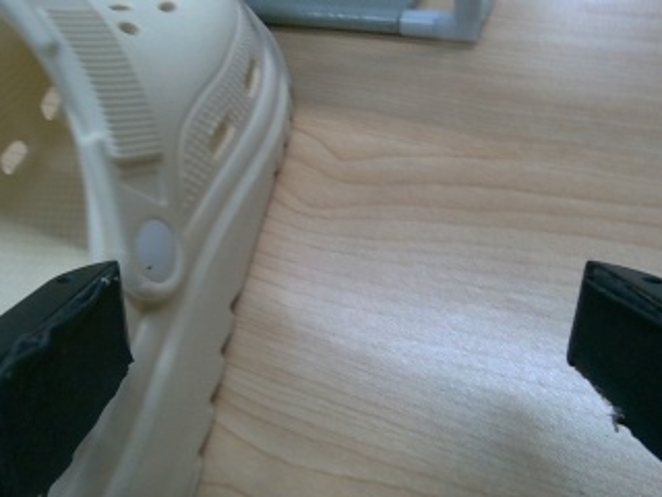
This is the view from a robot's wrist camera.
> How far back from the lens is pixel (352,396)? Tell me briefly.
141mm from the camera.
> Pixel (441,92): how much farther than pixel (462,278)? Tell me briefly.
It's 42mm farther away.
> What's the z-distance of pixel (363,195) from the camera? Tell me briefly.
Pixel (363,195) sits about 177mm away.
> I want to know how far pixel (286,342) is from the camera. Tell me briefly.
Looks like 153mm.
